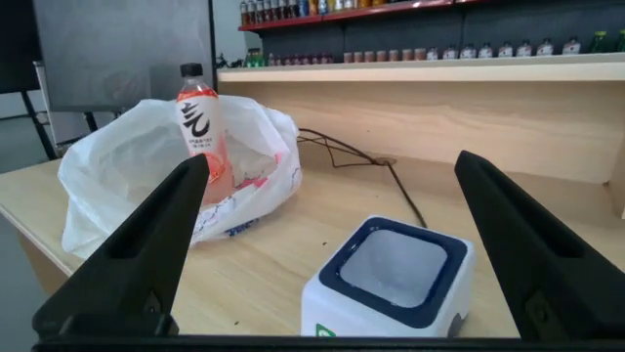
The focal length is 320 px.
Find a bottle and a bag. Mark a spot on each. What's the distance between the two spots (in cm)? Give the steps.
Bottle: at (198, 110), depth ≈ 45.0 cm
Bag: at (115, 165), depth ≈ 48.5 cm
Gap in the image plane ≈ 16.1 cm
Depth gap = 48.5 - 45.0 = 3.5 cm
Total distance = sqrt(gap in the image plane^2 + depth gap^2) = sqrt(16.1^2 + 3.5^2) = 16.5 cm
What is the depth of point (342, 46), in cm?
214.5
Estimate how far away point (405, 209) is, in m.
0.45
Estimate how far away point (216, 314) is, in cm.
29.9
